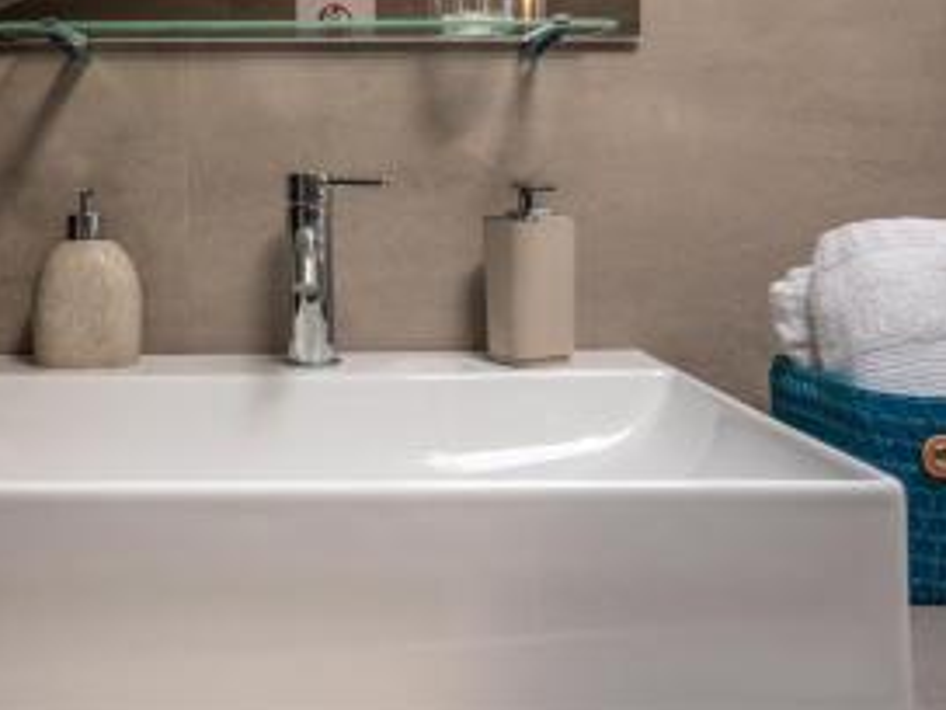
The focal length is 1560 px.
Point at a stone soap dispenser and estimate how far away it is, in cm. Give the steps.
Location: (88, 297)
Endpoints: (85, 367), (88, 189)
Size in the image = sqrt((88 - 85)**2 + (367 - 189)**2) = 178 px
Real size ~ 14.9 cm
Depth = focal length * real size / size in the image = 1560 * 14.9 / 178 = 130.6 cm
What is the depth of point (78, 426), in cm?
126.8
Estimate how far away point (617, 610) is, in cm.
87.5
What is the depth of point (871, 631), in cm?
86.9
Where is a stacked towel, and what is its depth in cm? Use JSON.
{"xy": [909, 311], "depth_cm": 114.1}
